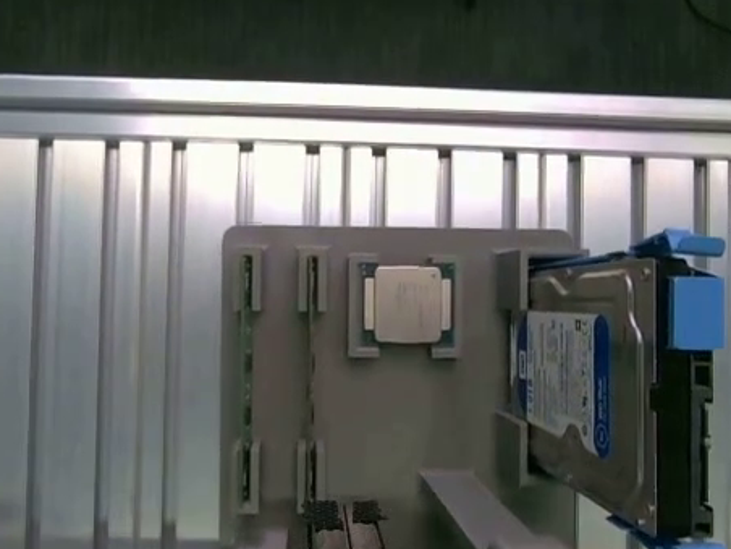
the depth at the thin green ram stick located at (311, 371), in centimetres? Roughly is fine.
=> 36 cm
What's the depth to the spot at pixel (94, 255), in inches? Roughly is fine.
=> 14 in
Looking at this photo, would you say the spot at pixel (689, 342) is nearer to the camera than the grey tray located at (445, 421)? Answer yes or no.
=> Yes
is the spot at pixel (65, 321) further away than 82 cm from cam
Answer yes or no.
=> No
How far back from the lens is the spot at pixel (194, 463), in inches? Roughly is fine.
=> 14 in
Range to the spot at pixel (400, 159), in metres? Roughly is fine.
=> 0.39 m
